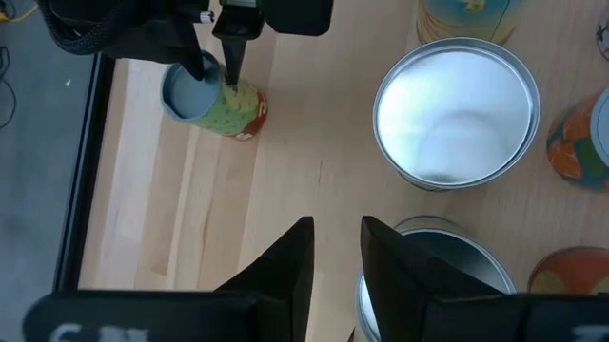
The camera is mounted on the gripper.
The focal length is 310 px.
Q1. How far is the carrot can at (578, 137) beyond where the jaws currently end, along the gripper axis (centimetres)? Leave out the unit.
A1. 6.8

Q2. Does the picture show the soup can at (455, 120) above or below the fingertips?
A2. above

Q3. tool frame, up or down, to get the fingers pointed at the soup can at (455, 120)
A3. up

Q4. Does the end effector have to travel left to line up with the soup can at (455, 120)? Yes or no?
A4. no

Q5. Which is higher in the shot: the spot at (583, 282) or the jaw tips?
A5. the jaw tips

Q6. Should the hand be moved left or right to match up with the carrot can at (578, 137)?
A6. right

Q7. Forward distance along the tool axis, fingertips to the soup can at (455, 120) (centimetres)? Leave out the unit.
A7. 4.3

